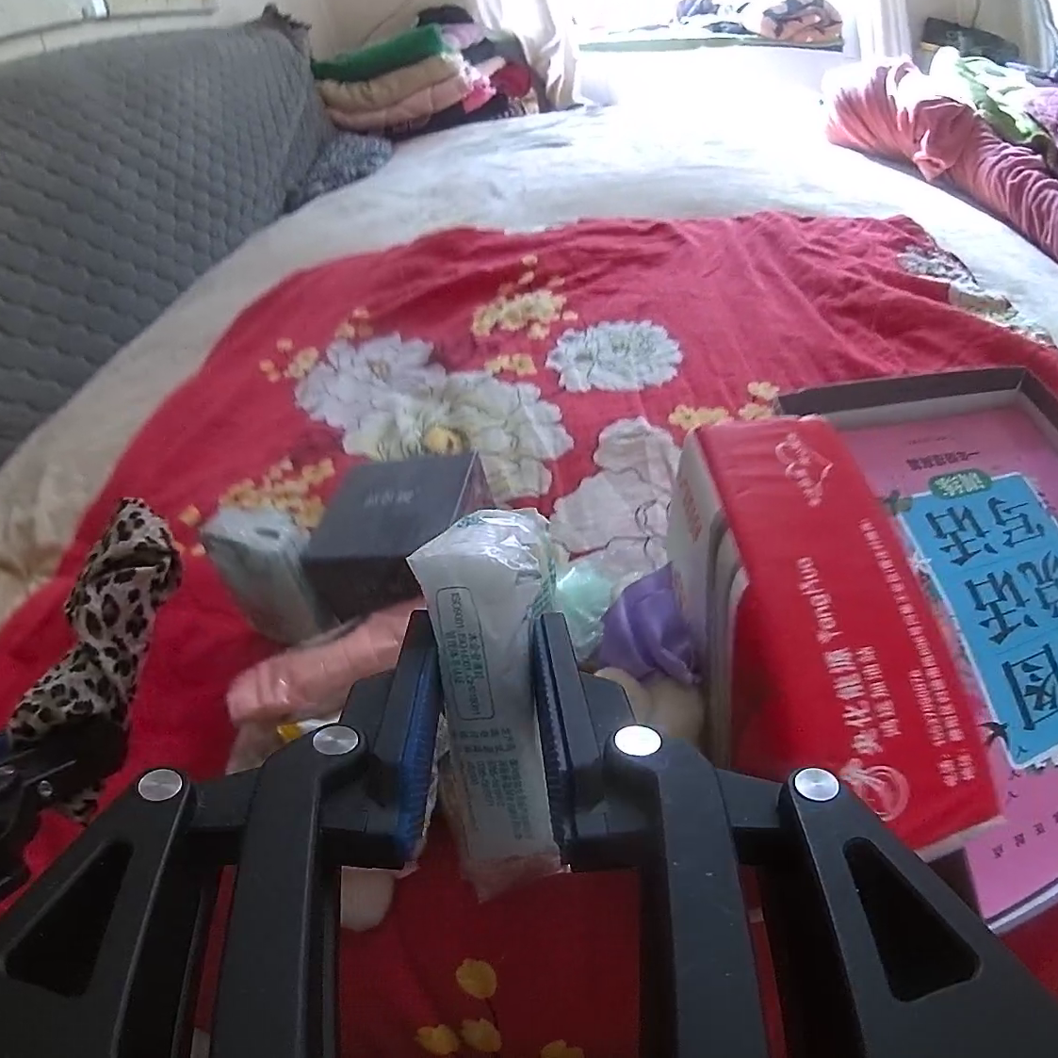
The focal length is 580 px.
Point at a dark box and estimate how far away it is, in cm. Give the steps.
Position in the image: (386, 511)
Edges: (324, 603), (448, 455)
Size in the image = sqrt((448 - 324)^2 + (603 - 455)^2) = 193 px
Actual size ≈ 9.5 cm
Depth = focal length * actual size / size in the image = 580 * 9.5 / 193 = 28.5 cm
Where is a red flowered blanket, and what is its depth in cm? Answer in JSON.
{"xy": [569, 353], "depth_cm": 45.0}
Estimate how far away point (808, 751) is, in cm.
12.3
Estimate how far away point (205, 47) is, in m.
1.00
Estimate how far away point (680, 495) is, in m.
0.23
